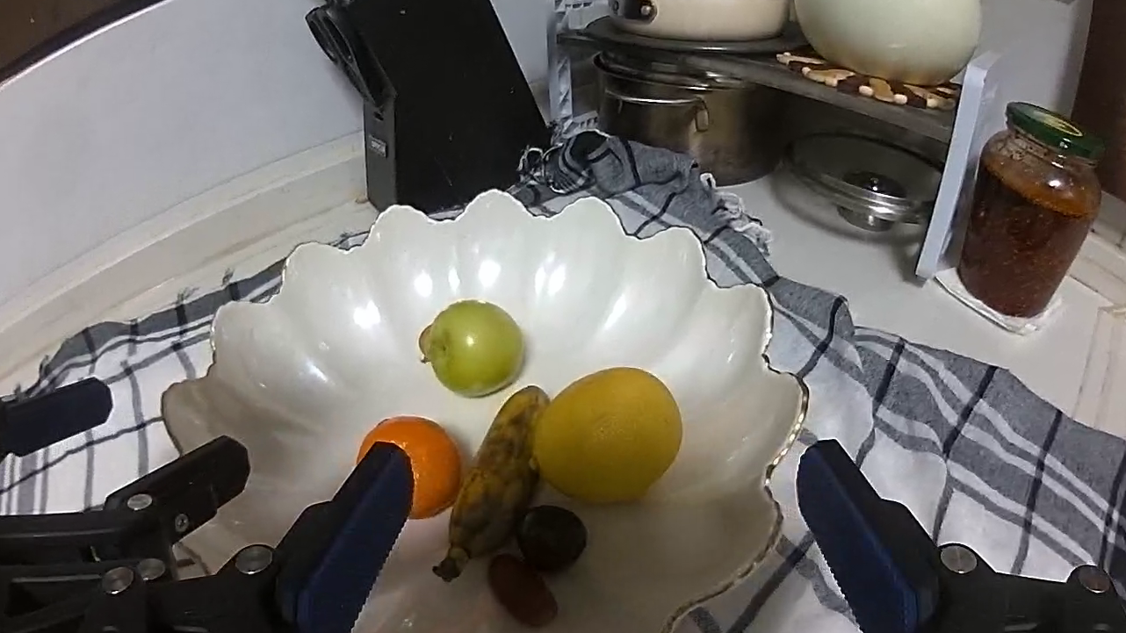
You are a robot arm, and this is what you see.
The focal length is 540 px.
Which is nearer to us in this shot, the jar at (1033, 212) or the lemon? Answer: lemon
width of the lemon? In centimeters, please. Answer: 5.9
